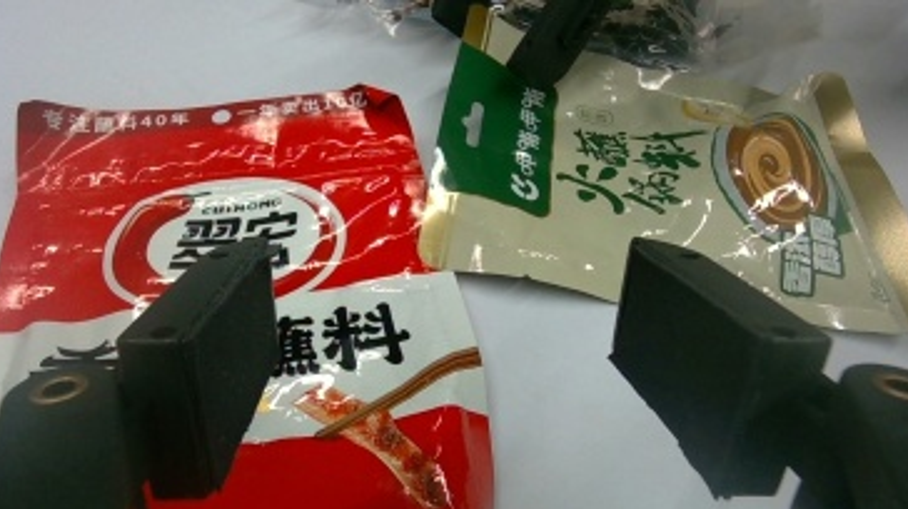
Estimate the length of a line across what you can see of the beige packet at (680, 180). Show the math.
True span: about 17.4 cm
Edges: (439, 140), (907, 219)
Span in the image = sqrt((907 - 439)^2 + (219 - 140)^2) = 475 px
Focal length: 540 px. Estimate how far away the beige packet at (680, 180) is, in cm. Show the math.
Distance from the camera = focal length * true span / span in the image = 540 * 17.4 / 475 = 19.8 cm
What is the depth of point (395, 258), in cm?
19.7
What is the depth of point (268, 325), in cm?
10.5
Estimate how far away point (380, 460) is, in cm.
14.0
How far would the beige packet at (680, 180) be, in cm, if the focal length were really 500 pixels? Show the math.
Distance from the camera = focal length * true span / span in the image = 500 * 17.4 / 475 = 18.3 cm
